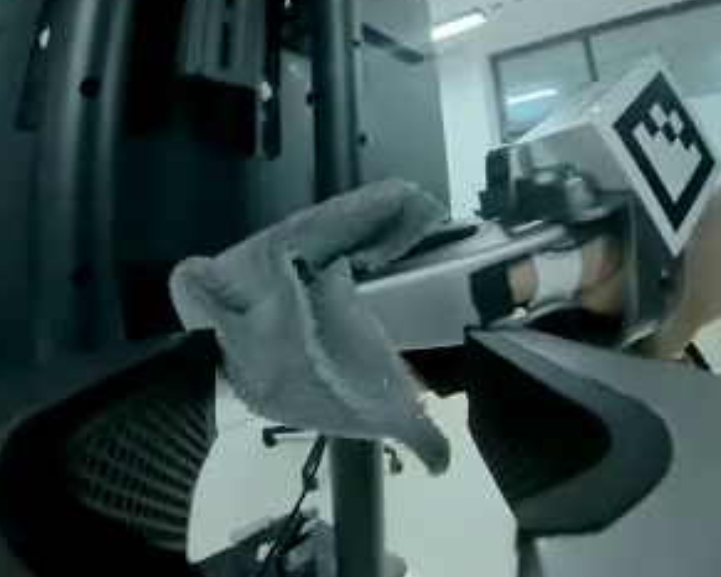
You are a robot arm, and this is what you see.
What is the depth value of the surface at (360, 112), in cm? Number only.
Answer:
29.7
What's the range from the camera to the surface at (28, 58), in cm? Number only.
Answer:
17.4
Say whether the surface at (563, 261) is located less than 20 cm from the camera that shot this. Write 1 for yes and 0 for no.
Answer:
1
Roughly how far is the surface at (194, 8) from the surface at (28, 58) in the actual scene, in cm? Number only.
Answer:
13.2
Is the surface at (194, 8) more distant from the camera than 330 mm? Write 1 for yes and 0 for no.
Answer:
0
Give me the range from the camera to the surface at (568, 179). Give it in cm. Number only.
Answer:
12.5
